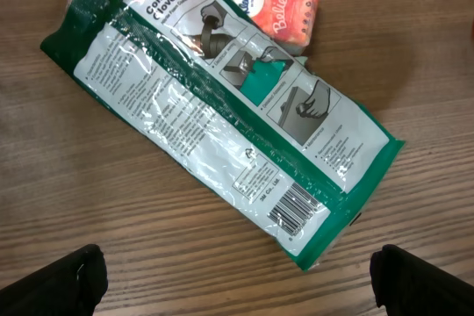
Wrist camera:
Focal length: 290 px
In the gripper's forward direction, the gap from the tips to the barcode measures 4.7 inches.
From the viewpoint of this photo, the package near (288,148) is 8.9 inches away.
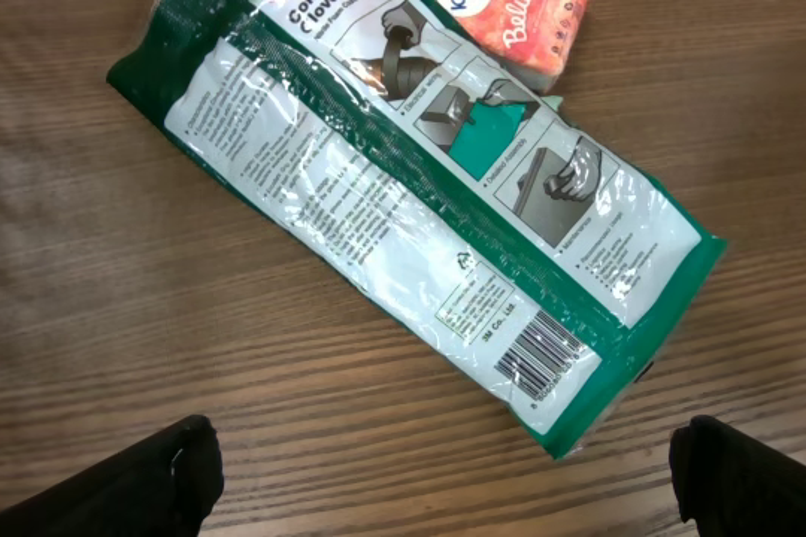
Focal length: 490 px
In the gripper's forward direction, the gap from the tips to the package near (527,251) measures 5.3 inches.
